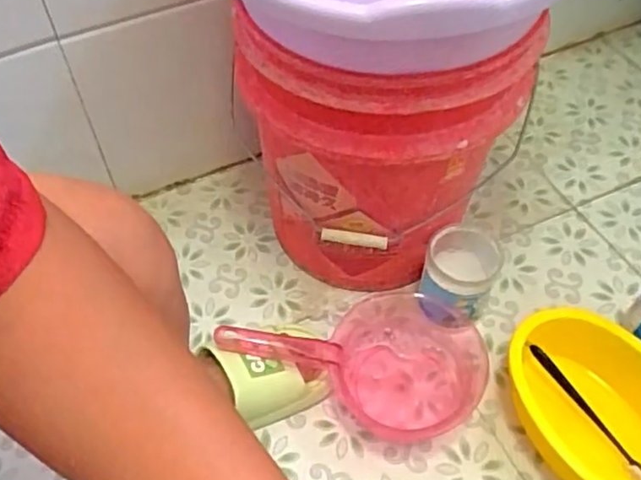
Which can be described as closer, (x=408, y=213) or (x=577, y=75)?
(x=408, y=213)

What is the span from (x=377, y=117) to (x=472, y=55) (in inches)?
3.73

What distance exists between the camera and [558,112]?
3.432ft

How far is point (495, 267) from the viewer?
72.9 centimetres

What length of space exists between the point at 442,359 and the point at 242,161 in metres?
0.418

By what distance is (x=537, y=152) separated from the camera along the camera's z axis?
999 millimetres

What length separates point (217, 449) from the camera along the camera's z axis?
0.250 meters

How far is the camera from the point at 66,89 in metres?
0.772

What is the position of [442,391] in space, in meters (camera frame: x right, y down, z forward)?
(0.144, 0.182, 0.762)

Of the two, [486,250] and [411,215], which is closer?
[411,215]

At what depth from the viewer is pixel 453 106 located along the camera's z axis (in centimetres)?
56.0

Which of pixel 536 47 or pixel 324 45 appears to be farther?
pixel 536 47

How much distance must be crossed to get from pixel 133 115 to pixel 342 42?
0.442 meters

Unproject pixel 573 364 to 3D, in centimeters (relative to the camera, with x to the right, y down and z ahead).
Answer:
(28.4, 14.1, 73.3)

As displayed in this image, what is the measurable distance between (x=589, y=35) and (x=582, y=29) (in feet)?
0.055

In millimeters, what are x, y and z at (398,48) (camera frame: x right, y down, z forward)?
(58, -146, 477)

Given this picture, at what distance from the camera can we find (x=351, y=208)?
693 millimetres

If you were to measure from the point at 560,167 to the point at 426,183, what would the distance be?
0.431m

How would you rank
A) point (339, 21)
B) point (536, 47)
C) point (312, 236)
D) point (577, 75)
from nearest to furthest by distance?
1. point (339, 21)
2. point (536, 47)
3. point (312, 236)
4. point (577, 75)

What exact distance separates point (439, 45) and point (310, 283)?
1.430 feet

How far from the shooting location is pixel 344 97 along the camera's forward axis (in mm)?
553

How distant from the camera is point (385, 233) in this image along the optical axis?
71.9 cm

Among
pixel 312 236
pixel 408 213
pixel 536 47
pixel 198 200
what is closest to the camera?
pixel 536 47
